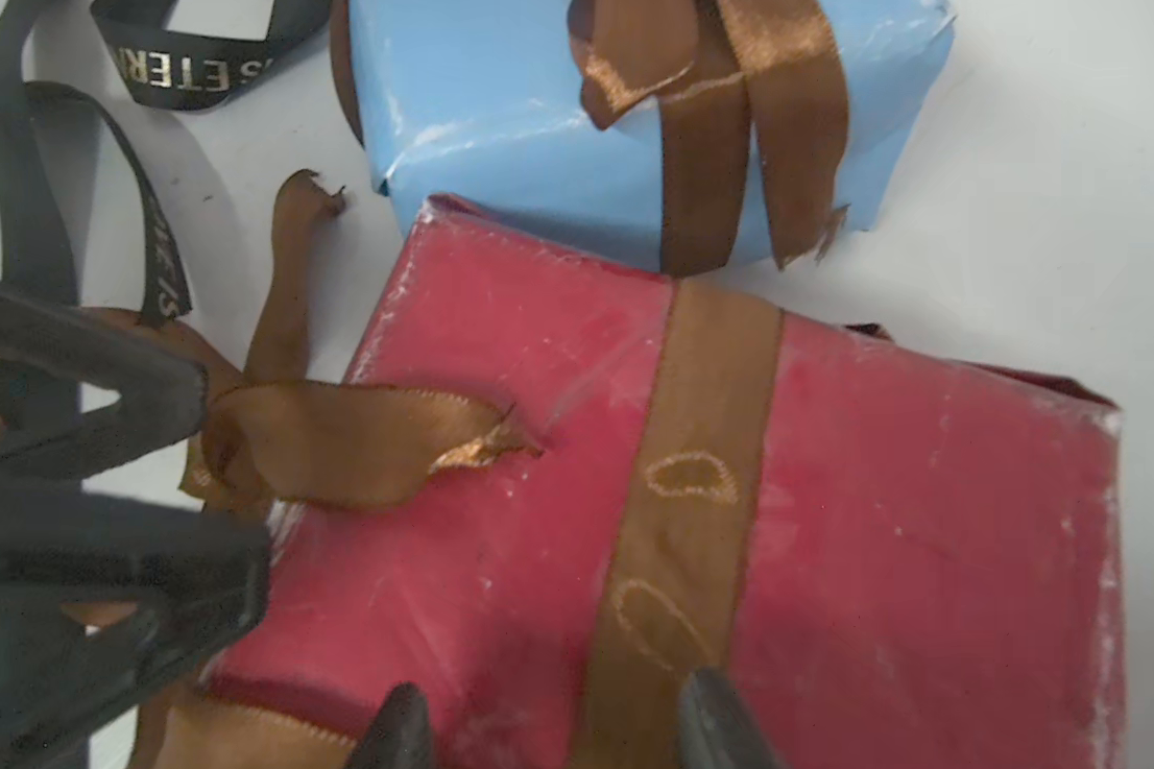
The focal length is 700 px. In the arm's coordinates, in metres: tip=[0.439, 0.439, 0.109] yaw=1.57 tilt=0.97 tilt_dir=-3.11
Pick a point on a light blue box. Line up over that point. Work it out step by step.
Light blue box: pixel (477, 124)
Where the gripper would land: (535, 716)
Error right in the image ≈ -0.011 m
Error up in the image ≈ 0.107 m
Image right, in the arm's axes = (cos(yaw), sin(yaw)) = (cos(1.57), sin(1.57)) = (0.001, 1.000)
Image up, in the arm's axes = (-sin(yaw), cos(yaw)) = (-1.000, 0.001)
Move = error right × image right + error up × image up = -0.011 × (0.001, 1.000) + 0.107 × (-1.000, 0.001) = (-0.107, -0.011) m
Target = tip + move = (0.439, 0.439) + (-0.107, -0.011) = (0.332, 0.428) m
Distance to move = √((-0.107)² + (-0.011)²) = 0.108 m
Lined up before the move (within 0.02 m)? 0.108 ≥ 0.02, so no
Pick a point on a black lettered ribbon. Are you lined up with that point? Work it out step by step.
Black lettered ribbon: pixel (178, 68)
Where the gripper would land: (535, 716)
Error right in the image ≈ -0.126 m
Error up in the image ≈ 0.192 m
Image right, in the arm's axes = (cos(yaw), sin(yaw)) = (cos(1.57), sin(1.57)) = (0.001, 1.000)
Image up, in the arm's axes = (-sin(yaw), cos(yaw)) = (-1.000, 0.001)
Move = error right × image right + error up × image up = -0.126 × (0.001, 1.000) + 0.192 × (-1.000, 0.001) = (-0.192, -0.126) m
Target = tip + move = (0.439, 0.439) + (-0.192, -0.126) = (0.247, 0.313) m
Distance to move = √((-0.192)² + (-0.126)²) = 0.230 m
Lined up (within 0.02 m)? 0.230 ≥ 0.02, so no
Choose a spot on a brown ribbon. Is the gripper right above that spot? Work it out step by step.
Brown ribbon: pixel (727, 46)
Where the gripper would land: (535, 716)
Error right in the image ≈ 0.044 m
Error up in the image ≈ 0.122 m
Image right, in the arm's axes = (cos(yaw), sin(yaw)) = (cos(1.57), sin(1.57)) = (0.001, 1.000)
Image up, in the arm's axes = (-sin(yaw), cos(yaw)) = (-1.000, 0.001)
Move = error right × image right + error up × image up = 0.044 × (0.001, 1.000) + 0.122 × (-1.000, 0.001) = (-0.122, 0.044) m
Target = tip + move = (0.439, 0.439) + (-0.122, 0.044) = (0.317, 0.483) m
Distance to move = √((-0.122)² + 0.044²) = 0.130 m
Lined up (within 0.02 m)? 0.130 ≥ 0.02, so no
